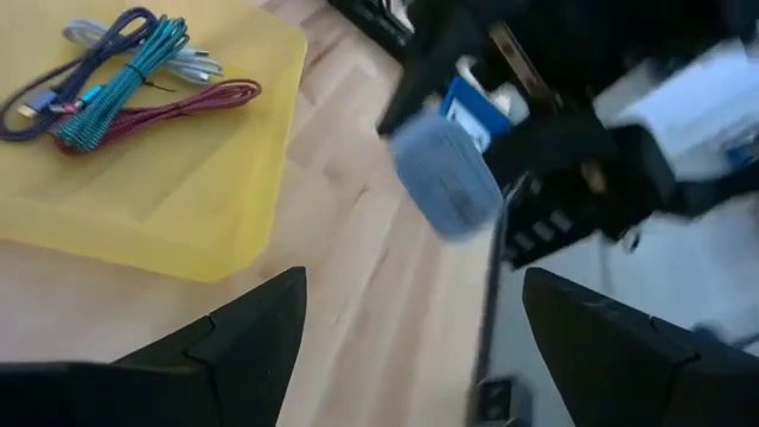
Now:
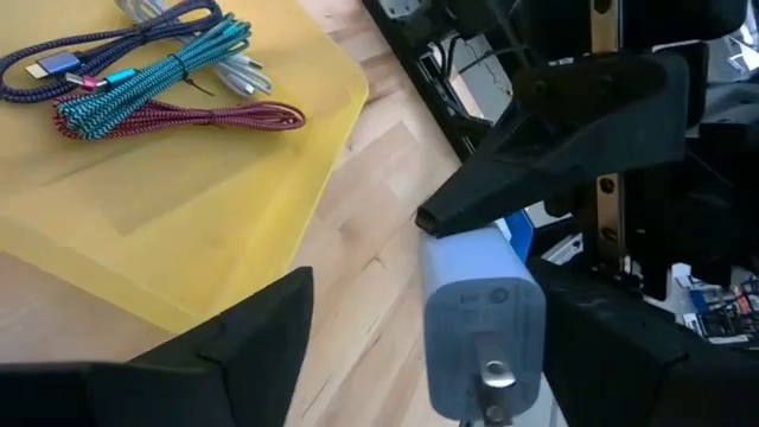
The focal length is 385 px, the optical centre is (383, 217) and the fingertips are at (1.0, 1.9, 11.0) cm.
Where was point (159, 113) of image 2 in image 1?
[134, 116]
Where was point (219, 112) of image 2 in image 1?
[184, 102]
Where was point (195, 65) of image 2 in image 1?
[148, 68]
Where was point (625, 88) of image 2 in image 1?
out of view
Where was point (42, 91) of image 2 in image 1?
[36, 126]
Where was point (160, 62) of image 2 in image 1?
[119, 73]
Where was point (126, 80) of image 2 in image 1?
[96, 95]
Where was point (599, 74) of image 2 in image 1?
out of view
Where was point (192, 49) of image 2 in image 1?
[141, 55]
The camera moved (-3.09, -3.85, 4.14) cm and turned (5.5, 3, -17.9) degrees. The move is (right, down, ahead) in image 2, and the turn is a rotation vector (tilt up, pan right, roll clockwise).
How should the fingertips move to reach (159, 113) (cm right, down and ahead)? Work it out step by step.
In image 1: (134, 116)
Lens distortion: small
Corrected for the turn = (134, 116) rotated by (-5.5, -3, 17.9) degrees = (151, 77)
Disparity in y = 77 - 113 = -36 px
Pixels from centre = 77 - 217 = -140 px
Depth = (focal length × move down - pixels from centre × move ahead) / disparity = (385 × (-3.85) - (-140) × 4.14) / (-36) = (-1482.25 - (-579.6)) / (-36) = -902.65 / (-36) = 25.1 cm
Right of the camera ≈ -14.8 cm
Down from the camera ≈ -6.8 cm
Offset = (right, down, depth) - fingertips = (-14.8, -6.8, 25.1) - (1.0, 1.9, 11.0) = (-15.8, -8.7, 14.1) cm
If I closed now, would that point be between the fingertips? no
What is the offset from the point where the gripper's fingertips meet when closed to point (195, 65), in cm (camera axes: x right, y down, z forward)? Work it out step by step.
In image 1: (148, 68)
Lens distortion: small
Corrected for the turn = (148, 68) rotated by (-5.5, -3, 17.9) degrees = (182, 38)
Disparity in y = 38 - 65 = -27 px
Pixels from centre = 38 - 217 = -179 px
Depth = (focal length × move down - pixels from centre × move ahead) / disparity = (385 × (-3.85) - (-179) × 4.14) / (-27) = (-1482.25 - (-741.06)) / (-27) = -741.19 / (-27) = 27.5 cm
Right of the camera = (x - centre x) × depth / focal length = (195 - 383) × 27.5 / 385 = -13.4 cm
Down from the camera = (y - centre y) × depth / focal length = (65 - 217) × 27.5 / 385 = -10.9 cm
Offset = (right, down, depth) - fingertips = (-13.4, -10.9, 27.5) - (1.0, 1.9, 11.0) = (-14.4, -12.8, 16.5) cm
If I closed now, would that point be between the fingertips? no
